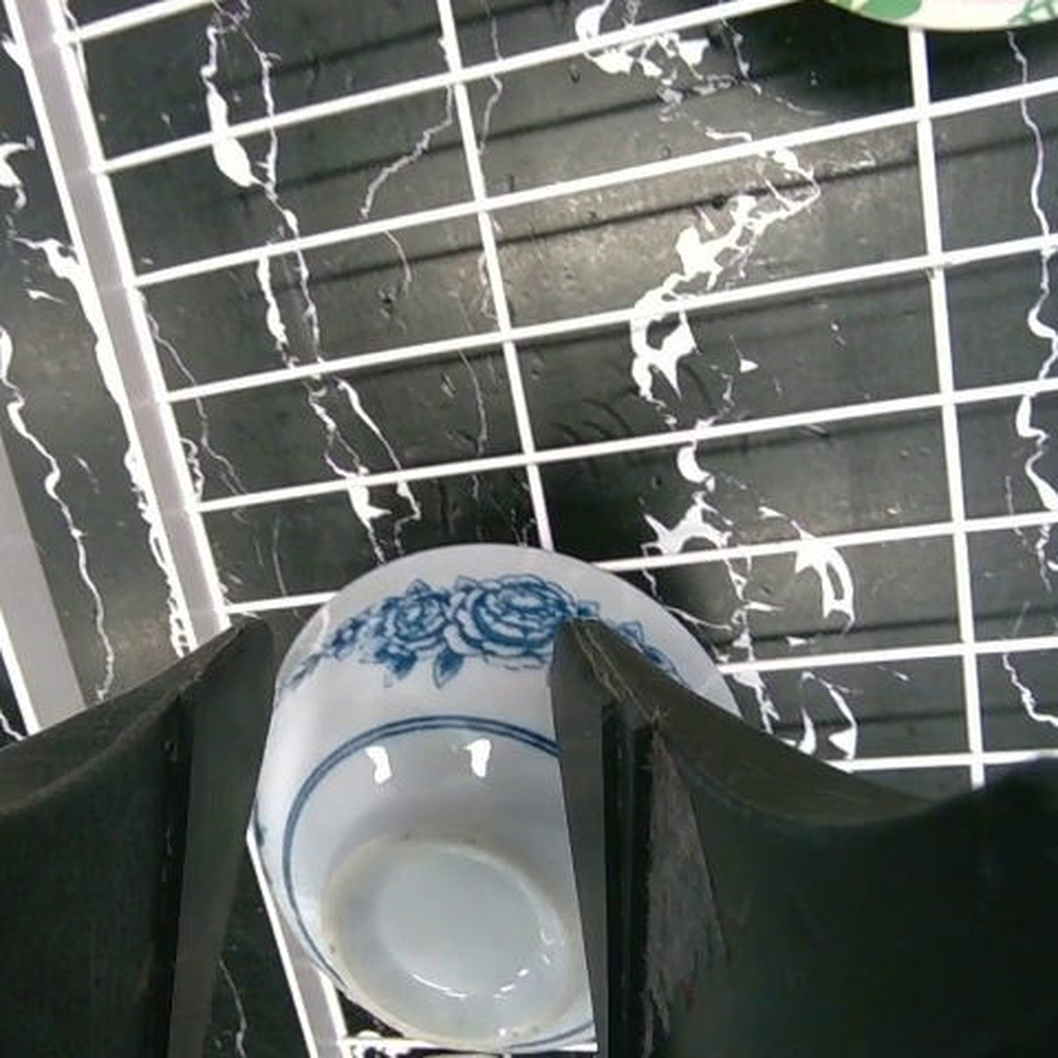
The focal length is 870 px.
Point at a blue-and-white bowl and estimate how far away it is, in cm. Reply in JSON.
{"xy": [411, 816], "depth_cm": 15.1}
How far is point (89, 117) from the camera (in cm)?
23.4
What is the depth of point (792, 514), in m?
0.22
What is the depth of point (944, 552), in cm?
21.8
